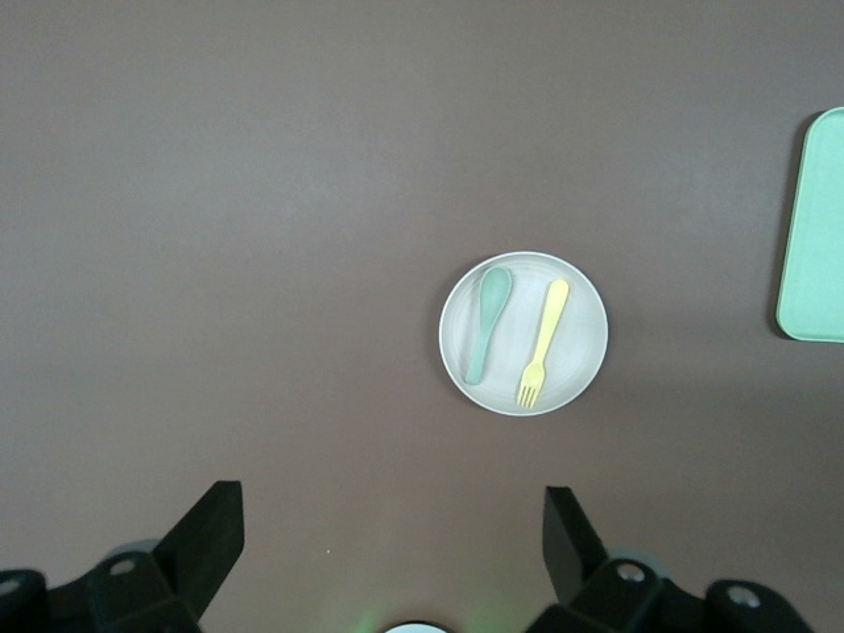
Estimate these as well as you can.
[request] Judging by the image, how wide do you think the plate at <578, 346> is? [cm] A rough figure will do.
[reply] 20
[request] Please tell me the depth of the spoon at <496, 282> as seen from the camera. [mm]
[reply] 609
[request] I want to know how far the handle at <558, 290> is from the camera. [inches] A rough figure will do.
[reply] 24
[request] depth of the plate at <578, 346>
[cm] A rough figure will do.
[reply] 62
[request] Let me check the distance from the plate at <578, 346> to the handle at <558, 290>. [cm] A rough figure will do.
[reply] 7
